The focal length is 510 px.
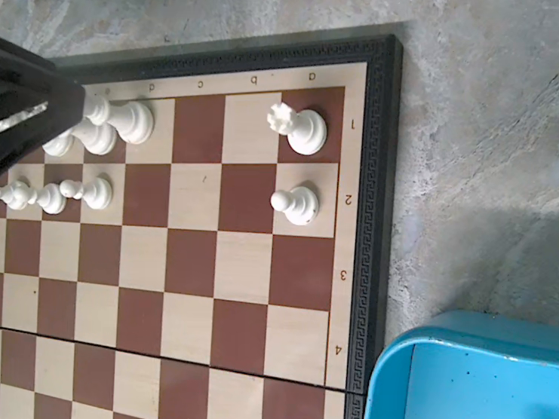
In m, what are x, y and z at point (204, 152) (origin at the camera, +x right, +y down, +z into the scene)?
(-0.034, -0.025, 0.264)

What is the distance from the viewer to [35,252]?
0.320m

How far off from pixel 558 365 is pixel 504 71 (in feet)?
0.395

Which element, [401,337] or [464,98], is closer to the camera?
[401,337]

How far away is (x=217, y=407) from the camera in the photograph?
9.68 inches

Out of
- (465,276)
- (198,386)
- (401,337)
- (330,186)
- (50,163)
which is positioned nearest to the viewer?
(401,337)

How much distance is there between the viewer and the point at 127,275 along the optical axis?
28.3 cm

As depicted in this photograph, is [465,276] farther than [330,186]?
No

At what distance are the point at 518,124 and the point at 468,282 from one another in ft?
0.210

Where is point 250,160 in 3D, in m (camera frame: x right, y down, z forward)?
(-0.011, -0.021, 0.249)

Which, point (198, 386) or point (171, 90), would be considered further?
point (171, 90)

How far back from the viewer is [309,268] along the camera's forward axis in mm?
228

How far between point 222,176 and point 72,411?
0.156 metres

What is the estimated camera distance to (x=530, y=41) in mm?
202

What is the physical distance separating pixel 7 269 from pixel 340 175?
8.78 inches

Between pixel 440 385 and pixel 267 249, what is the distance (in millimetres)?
97

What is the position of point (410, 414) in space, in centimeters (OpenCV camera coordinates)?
(5.8, 8.4, 20.8)

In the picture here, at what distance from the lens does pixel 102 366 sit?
0.287 meters

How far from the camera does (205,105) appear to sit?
26.6 cm

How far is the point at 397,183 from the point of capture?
22.5 centimetres

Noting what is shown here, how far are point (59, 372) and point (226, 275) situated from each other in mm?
127

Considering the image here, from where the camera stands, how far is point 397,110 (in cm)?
22.5

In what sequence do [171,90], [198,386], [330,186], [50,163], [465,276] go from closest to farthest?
[465,276]
[330,186]
[198,386]
[171,90]
[50,163]
